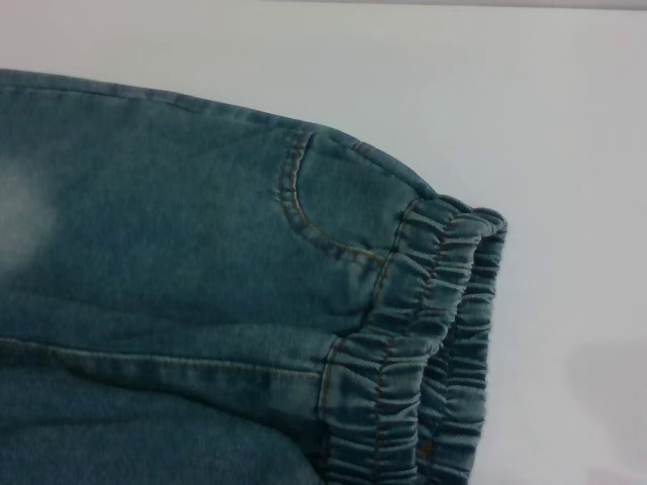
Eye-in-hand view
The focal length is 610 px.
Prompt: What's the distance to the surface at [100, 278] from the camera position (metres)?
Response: 0.34 metres

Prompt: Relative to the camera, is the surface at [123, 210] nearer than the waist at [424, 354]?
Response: No

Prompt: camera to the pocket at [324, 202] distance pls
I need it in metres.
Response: 0.35 metres

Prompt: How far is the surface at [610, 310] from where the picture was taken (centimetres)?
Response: 31 centimetres

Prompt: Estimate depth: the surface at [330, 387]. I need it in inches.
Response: 11 inches

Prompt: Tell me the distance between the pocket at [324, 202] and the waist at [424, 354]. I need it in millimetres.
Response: 113 millimetres

